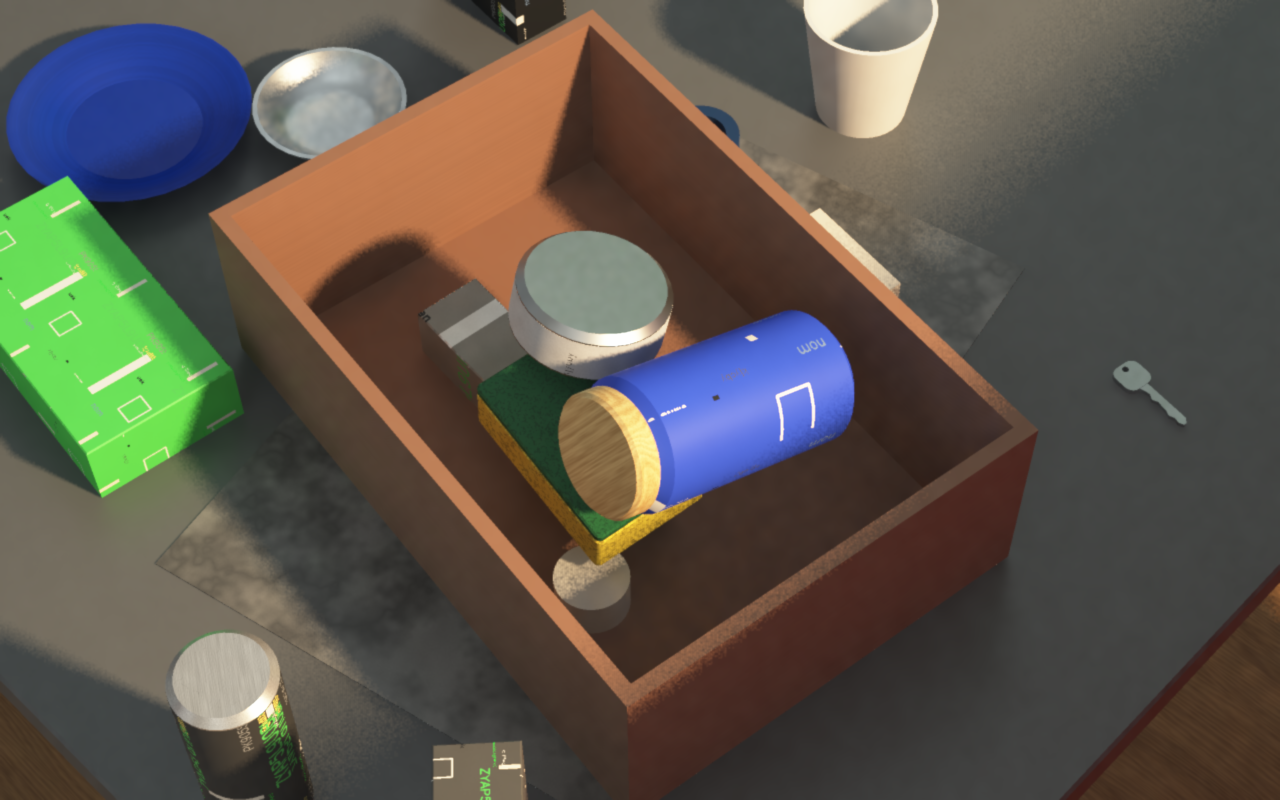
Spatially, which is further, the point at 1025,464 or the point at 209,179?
the point at 209,179

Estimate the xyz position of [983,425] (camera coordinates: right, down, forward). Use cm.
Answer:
(17.8, 1.3, 114.8)

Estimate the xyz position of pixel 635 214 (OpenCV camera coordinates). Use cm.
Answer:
(-0.3, -11.4, 136.2)

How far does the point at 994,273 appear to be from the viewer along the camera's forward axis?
1337 mm

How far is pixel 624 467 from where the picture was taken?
42.53 inches

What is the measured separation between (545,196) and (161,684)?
391 millimetres

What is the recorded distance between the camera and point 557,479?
115.6 cm

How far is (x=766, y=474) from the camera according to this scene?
1248 millimetres

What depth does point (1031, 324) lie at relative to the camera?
131.5 cm

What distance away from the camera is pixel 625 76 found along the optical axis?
1.290 metres

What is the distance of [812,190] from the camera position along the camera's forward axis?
1377 mm

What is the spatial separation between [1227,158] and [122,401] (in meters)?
0.691

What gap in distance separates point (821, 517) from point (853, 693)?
109 mm

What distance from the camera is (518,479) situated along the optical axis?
124.7cm

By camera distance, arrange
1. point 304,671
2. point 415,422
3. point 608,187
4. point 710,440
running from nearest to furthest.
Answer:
point 710,440 < point 304,671 < point 415,422 < point 608,187

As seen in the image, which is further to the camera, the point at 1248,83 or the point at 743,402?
the point at 1248,83

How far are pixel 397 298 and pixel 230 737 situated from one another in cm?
37.5
